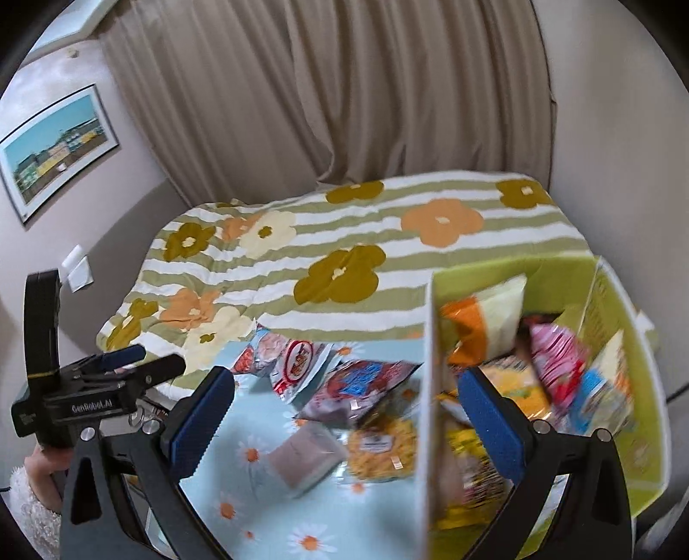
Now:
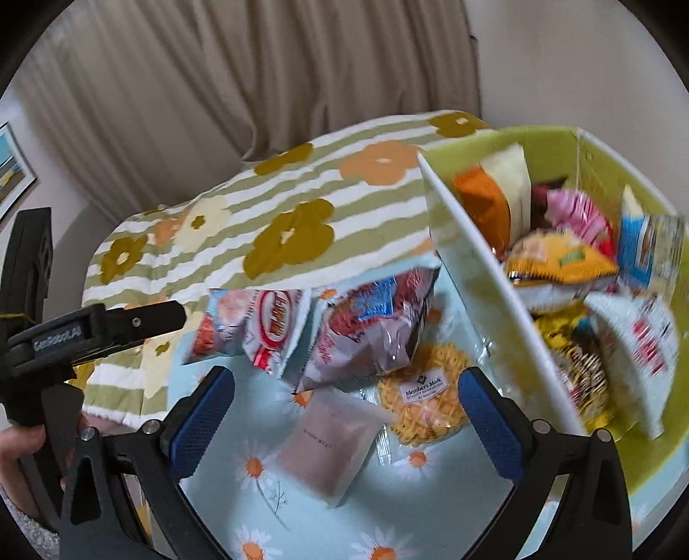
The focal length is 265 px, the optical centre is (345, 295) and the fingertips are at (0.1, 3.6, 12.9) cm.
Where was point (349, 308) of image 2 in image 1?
[342, 378]
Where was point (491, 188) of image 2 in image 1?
[475, 319]
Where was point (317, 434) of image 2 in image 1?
[297, 448]
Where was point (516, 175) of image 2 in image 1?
[506, 308]
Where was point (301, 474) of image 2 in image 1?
[278, 470]
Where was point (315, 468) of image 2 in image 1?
[288, 469]
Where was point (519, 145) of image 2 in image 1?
[524, 276]
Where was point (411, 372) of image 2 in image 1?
[375, 431]
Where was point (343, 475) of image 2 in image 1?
[304, 480]
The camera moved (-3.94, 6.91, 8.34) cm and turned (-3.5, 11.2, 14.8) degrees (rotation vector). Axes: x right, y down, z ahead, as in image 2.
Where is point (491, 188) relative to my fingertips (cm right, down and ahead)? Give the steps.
Same point in image 1: (475, 319)
Lens distortion: too large to triangulate
Depth by eye ~ 18.2 cm
Right of the camera ~ 12.1 cm
Down from the camera ~ -8.8 cm
From the fingertips = (right, down, depth) - fingertips = (12.1, -8.8, 18.2) - (0.1, 3.6, 12.9) = (12.0, -12.4, 5.3) cm
Is that point where the fingertips would close? no
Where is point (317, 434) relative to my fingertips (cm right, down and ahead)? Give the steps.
Same point in image 1: (297, 448)
Lens distortion: too large to triangulate
Depth by eye ~ 18.4 cm
Right of the camera ~ -2.1 cm
Down from the camera ~ 10.8 cm
From the fingertips = (right, down, depth) - fingertips = (-2.1, 10.8, 18.4) - (0.1, 3.6, 12.9) = (-2.2, 7.2, 5.5) cm
Is that point where the fingertips would close? no
